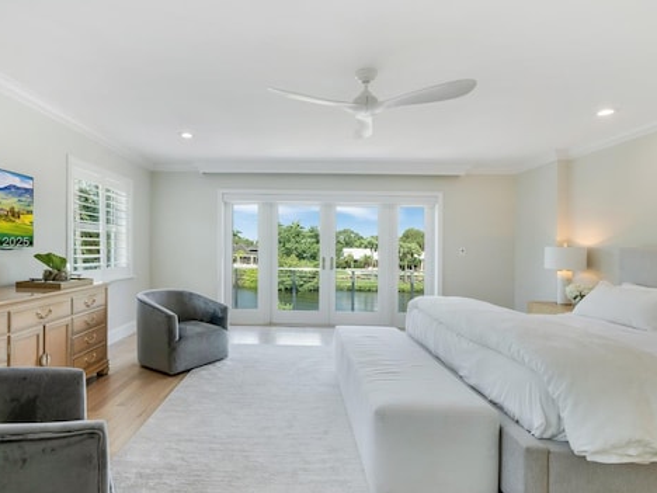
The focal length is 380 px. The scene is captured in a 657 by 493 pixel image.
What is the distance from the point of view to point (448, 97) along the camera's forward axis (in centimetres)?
258

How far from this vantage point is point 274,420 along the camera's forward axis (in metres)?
2.81

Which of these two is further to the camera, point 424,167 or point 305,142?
point 424,167

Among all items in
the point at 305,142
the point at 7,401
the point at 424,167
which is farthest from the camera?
the point at 424,167

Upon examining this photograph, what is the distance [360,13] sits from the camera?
204 centimetres

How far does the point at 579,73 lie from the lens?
2883mm

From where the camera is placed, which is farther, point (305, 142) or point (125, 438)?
point (305, 142)

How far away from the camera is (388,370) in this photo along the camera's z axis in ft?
8.32

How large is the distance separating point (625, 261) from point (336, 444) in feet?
12.0

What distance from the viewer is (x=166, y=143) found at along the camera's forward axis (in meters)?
4.62

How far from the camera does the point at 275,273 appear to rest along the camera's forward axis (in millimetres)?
6173

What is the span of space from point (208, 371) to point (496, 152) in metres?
4.47

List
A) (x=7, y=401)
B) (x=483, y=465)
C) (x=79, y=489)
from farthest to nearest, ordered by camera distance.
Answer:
(x=483, y=465)
(x=7, y=401)
(x=79, y=489)

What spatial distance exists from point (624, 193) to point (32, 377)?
542 centimetres

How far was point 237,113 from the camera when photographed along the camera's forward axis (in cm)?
355

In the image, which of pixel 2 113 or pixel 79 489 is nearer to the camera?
pixel 79 489

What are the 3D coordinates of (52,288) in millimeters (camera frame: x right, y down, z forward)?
(-2185, 334, 2876)

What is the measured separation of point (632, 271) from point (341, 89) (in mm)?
3495

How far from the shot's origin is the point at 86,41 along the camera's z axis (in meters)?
2.24

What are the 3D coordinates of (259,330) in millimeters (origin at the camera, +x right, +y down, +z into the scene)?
(-1056, 1257, 5684)

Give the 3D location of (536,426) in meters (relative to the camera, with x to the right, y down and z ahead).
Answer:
(0.96, 0.84, 1.89)

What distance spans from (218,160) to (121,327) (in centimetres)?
271

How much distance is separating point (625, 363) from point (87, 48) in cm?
342
